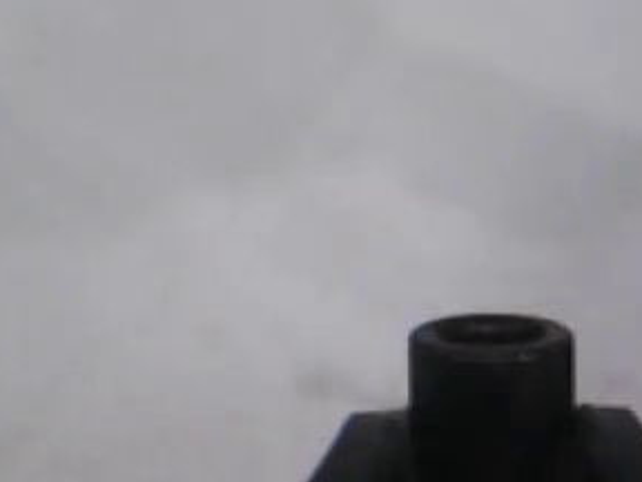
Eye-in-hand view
Q1. Which of point x=631, y=251 and the black sleeve at x=491, y=369 is the camera farther from?
A1. Point x=631, y=251, it's more distant.

Q2. Which of point x=616, y=248 and point x=190, y=471 is the camera farther from?
A2. Point x=616, y=248, it's more distant.

Q3. Which of point x=306, y=204 and point x=224, y=378 is the camera farther from?
A3. Point x=306, y=204, it's more distant.

Q4. What's the depth of point x=88, y=166 in this frame?
A4. Depth: 44.1 cm.

Q5. How far does the camera sit from point x=1, y=175?
A5. Approximately 42.5 cm.

Q6. how far away is point x=616, y=248 from the black sleeve at x=491, y=369
A6. About 41.5 cm.

Q7. Estimate the real-world distance between point x=1, y=175 and point x=190, y=471.
A7. Estimated: 13.6 cm.

